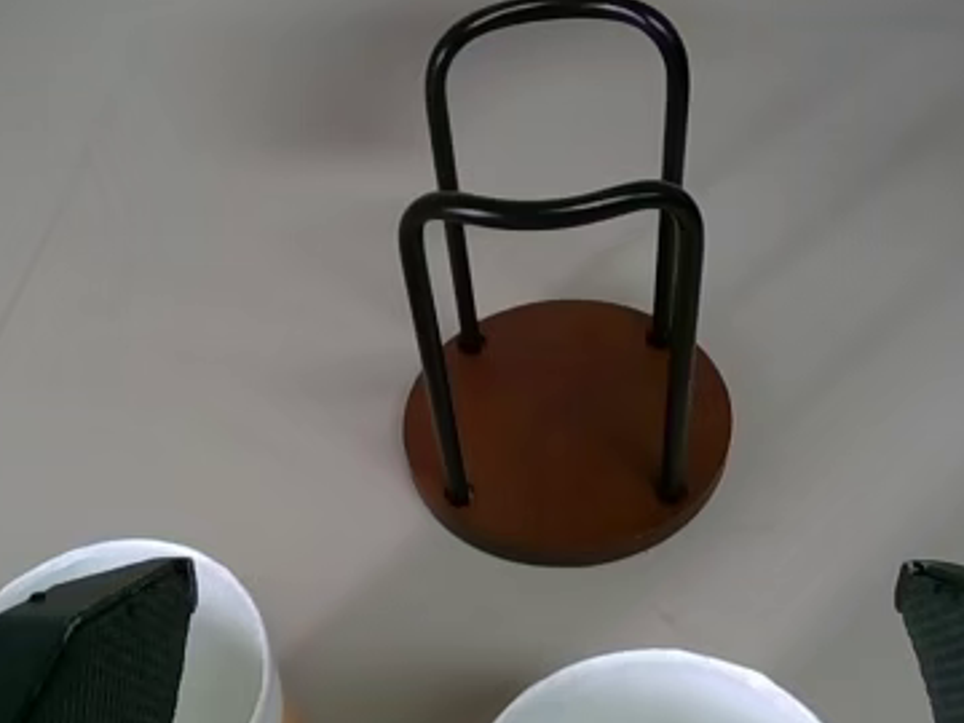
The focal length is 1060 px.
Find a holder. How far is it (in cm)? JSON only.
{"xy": [552, 480], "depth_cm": 32.8}
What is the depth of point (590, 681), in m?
0.213
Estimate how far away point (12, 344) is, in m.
0.408
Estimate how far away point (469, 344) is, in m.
0.359
